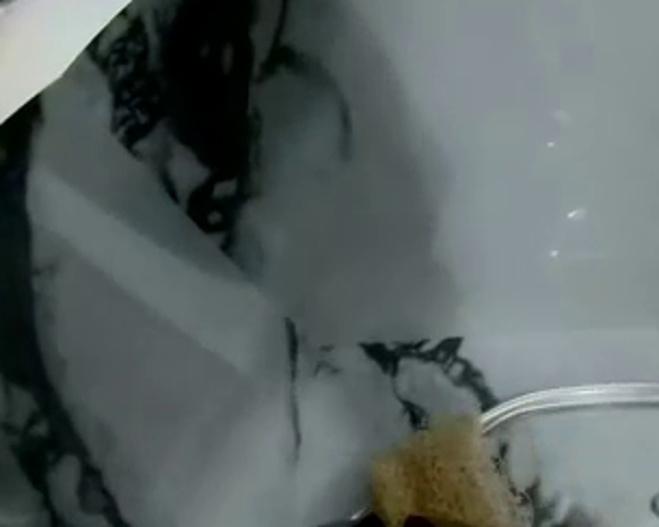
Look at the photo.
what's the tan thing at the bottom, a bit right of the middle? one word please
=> sponge
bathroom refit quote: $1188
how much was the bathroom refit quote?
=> the bathroom refit quote was $1188.
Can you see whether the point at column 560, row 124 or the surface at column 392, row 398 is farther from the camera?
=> surface at column 392, row 398
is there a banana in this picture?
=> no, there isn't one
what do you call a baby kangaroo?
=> a joey
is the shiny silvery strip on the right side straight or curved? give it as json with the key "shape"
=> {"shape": "curved"}
